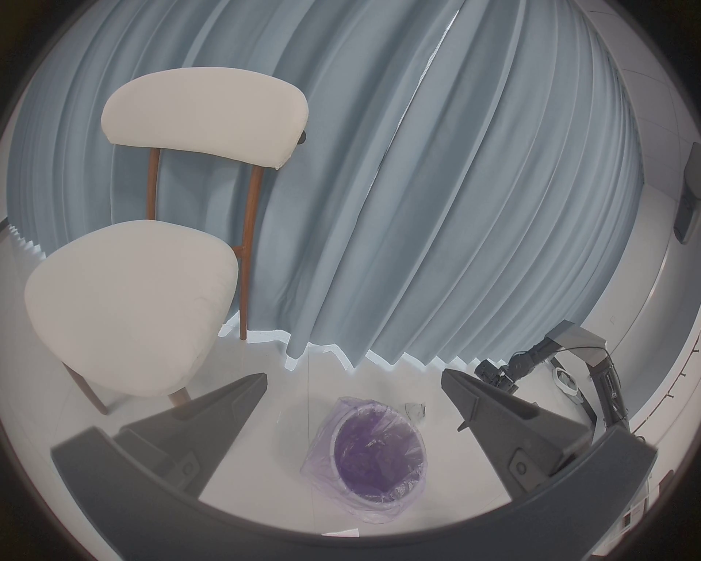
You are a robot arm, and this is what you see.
[request] Please estimate how far the point at (386, 215) lies from the point at (369, 357). (Unit: mm) A rough figure will do. Just the number.
[reply] 630
[request] Depth reading at the point at (370, 394) (mm)? A rough figure will do. Just the number.
[reply] 682
[request] Is the point at (230, 150) less than 200 millimeters out from the lens? True or false?
[reply] false
[request] For the point at (375, 329) and the point at (369, 357), whose distance to the camera is larger?
[reply] point at (369, 357)
[request] How far is the point at (518, 274) from the point at (230, 150) (mm)? A rough figure will do. Just the number.
[reply] 1059
[request] I want to know how far the point at (386, 215) is from the camera. (Unit: mm) A rough figure will do. Just the number.
[reply] 504
[request] Need depth of the point at (194, 310) from the camera. (Unit: mm) A rough figure will do. Just the number.
[reply] 201
